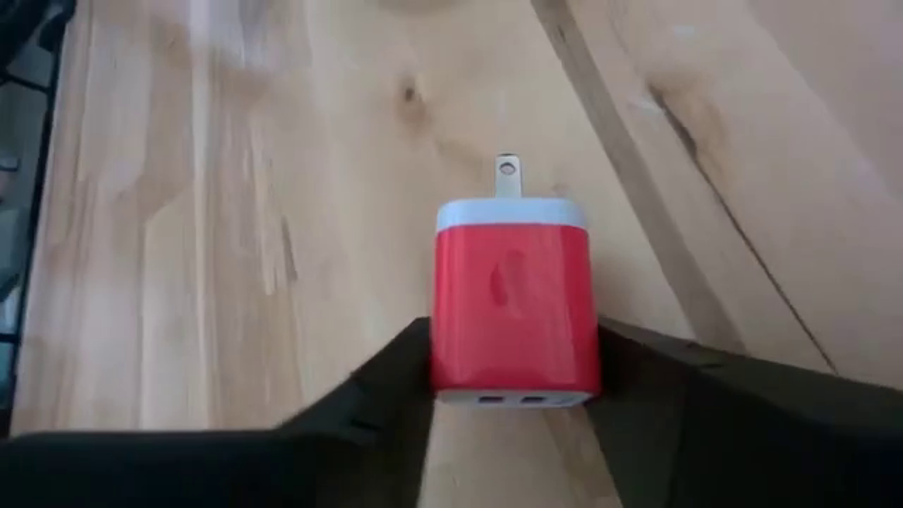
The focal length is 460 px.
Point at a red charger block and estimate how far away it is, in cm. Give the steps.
Position in the image: (511, 305)
Endpoints: (433, 281), (590, 281)
Span in the image = 590 − 433 = 157 px
True span ≈ 3.0 cm
Depth = focal length × true span ÷ span in the image = 460 × 3.0 ÷ 157 = 8.8 cm
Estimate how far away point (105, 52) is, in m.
0.342
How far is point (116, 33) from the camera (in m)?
0.339
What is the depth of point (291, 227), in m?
0.180
